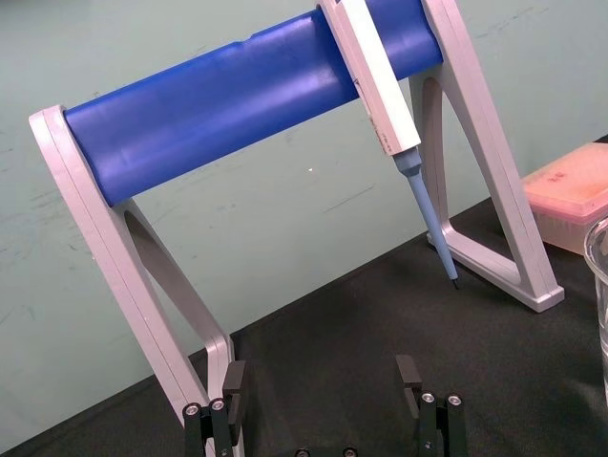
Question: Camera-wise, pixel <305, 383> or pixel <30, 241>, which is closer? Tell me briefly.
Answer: pixel <305, 383>

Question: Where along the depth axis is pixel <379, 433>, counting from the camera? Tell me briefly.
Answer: Maybe 9.8 inches.

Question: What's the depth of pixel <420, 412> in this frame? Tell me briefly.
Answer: I'd estimate 5.4 inches.

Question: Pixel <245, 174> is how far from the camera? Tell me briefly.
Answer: 25.5 inches from the camera.

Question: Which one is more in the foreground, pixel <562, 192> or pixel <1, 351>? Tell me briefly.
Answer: I'd say pixel <562, 192>.

